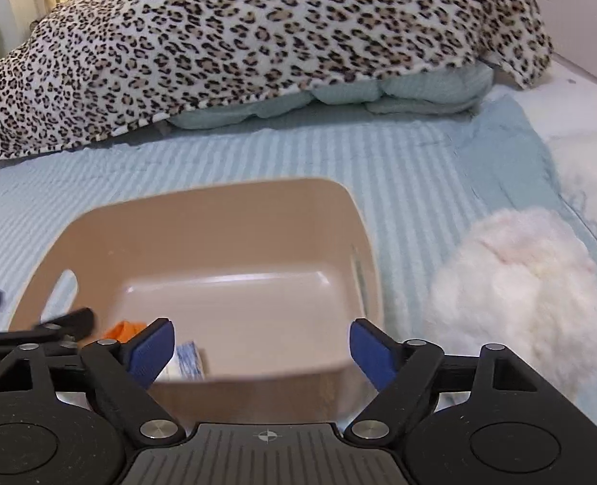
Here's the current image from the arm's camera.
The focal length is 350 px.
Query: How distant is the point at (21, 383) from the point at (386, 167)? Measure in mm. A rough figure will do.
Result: 533 millimeters
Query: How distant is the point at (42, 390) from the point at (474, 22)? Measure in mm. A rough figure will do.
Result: 718 millimeters
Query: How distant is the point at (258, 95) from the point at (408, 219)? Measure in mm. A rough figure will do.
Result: 365 millimeters
